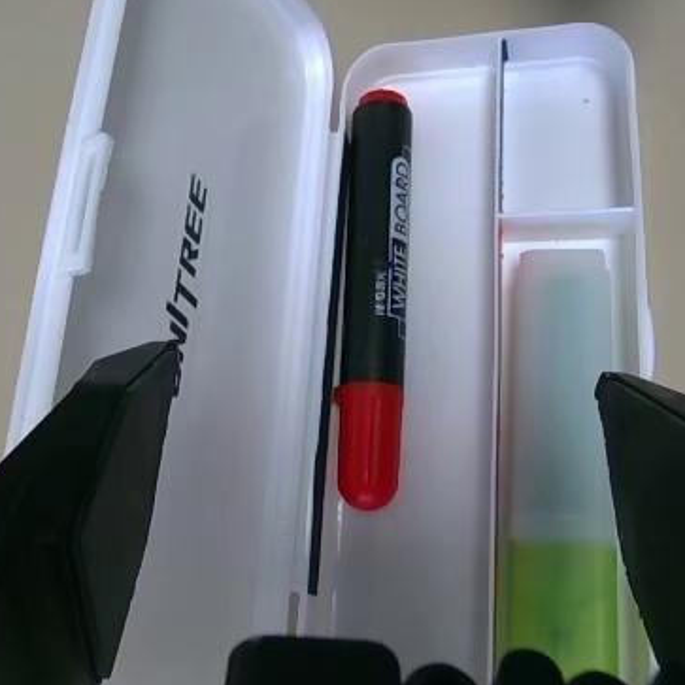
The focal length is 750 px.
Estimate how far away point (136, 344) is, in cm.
15.6
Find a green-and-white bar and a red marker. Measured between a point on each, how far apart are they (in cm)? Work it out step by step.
Green-and-white bar: at (563, 450), depth ≈ 18.8 cm
Red marker: at (376, 327), depth ≈ 20.4 cm
Offset across the image ≈ 5.6 cm
Depth offset = 20.4 − 18.8 = 1.6 cm
Total distance = √(offset across the image² + depth offset²) = √(5.6² + 1.6²) = 5.8 cm
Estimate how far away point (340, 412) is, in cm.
20.5
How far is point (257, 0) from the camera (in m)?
0.209
